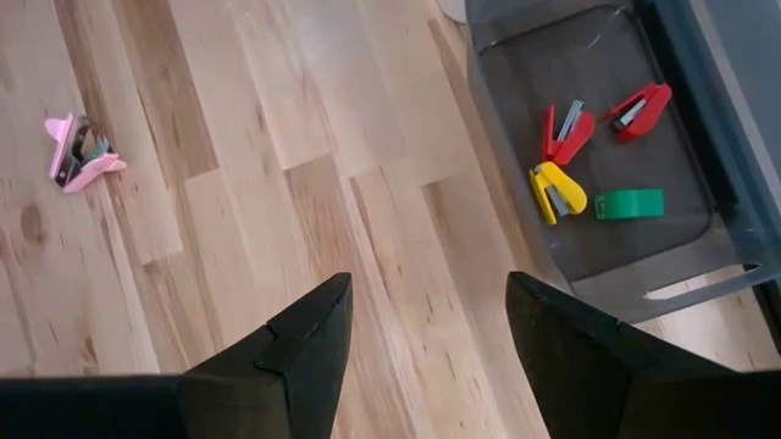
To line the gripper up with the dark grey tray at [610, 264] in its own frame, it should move 13 cm right and 6 cm down.
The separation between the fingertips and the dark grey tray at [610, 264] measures 20 cm.
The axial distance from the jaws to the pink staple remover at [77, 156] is 19 cm.
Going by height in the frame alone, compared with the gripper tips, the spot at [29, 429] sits lower.
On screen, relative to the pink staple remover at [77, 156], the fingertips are lower.
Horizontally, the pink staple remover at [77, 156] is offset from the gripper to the left.
